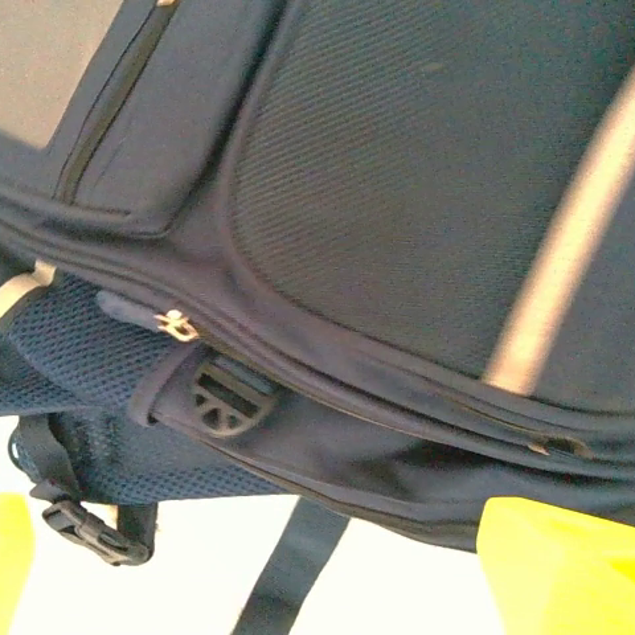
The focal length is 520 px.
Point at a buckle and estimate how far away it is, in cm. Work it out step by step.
Location: (65, 515)
Edges: (51, 507), (141, 564)
Size in pixels = √((141 − 51)² + (564 − 507)²) = 107 px
True size ≈ 5.1 cm
Distance = focal length × true size ÷ size in pixels = 520 × 5.1 ÷ 107 = 24.8 cm
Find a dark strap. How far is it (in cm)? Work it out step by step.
Location: (310, 539)
Edges: (267, 564), (312, 587)
Size in pixels = √((312 − 267)² + (587 − 564)²) = 51 px
True size ≈ 2.3 cm
Distance = focal length × true size ÷ size in pixels = 520 × 2.3 ÷ 51 = 23.5 cm
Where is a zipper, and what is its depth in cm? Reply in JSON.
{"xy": [151, 32], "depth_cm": 18.4}
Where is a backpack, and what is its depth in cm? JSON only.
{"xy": [339, 254], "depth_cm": 15.6}
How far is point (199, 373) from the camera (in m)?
0.194
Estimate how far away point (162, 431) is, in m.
0.231
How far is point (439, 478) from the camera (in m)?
0.169
